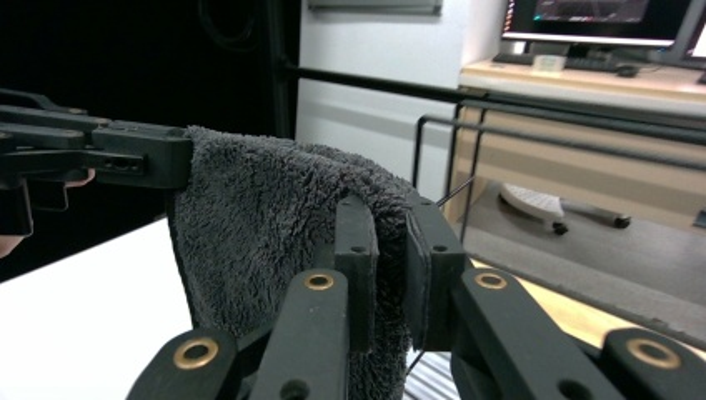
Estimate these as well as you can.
| sensor-to-spot at pixel [54, 150] distance | 6 in |
| depth to the spot at pixel [408, 197] | 4 in |
| the spot at pixel [119, 90] z-depth | 49 in |
| sensor-to-spot at pixel [127, 300] distance | 17 in |
| which farther the spot at pixel [208, 232] vs the spot at pixel [556, 187] | the spot at pixel [556, 187] |
